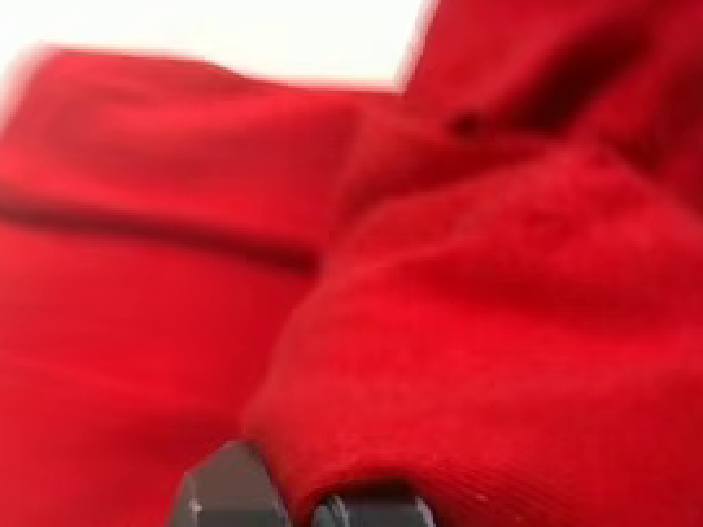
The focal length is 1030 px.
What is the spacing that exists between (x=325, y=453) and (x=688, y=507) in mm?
29

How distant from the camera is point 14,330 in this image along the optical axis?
218 mm

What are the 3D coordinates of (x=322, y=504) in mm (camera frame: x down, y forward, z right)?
(18, 75, -2)

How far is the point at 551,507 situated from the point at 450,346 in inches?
0.88

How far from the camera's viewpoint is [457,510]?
7.7 cm

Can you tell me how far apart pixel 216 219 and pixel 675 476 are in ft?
0.536

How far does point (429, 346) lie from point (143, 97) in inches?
7.80

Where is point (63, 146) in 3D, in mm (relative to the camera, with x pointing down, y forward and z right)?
(-31, 265, -75)

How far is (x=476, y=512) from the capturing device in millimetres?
77

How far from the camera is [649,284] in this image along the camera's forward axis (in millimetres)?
107

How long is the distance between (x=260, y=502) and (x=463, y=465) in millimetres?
16

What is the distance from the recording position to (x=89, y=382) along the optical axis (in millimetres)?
202

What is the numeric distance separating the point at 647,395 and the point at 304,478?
1.24 inches

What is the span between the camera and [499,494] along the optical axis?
3.05 inches

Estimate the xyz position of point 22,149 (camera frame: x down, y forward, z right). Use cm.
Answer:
(-3.2, 27.5, -9.0)

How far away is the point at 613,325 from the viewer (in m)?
0.104

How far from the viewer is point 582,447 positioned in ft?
0.272

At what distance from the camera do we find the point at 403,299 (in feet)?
0.349
